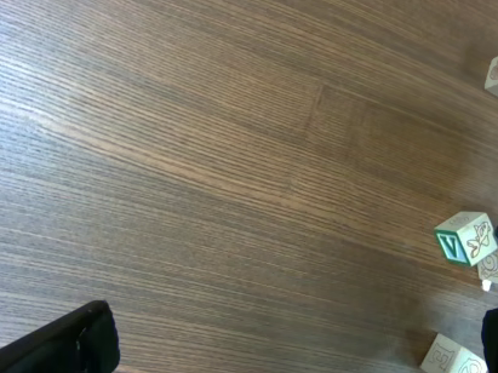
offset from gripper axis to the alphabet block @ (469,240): right 119 millimetres and down 90 millimetres
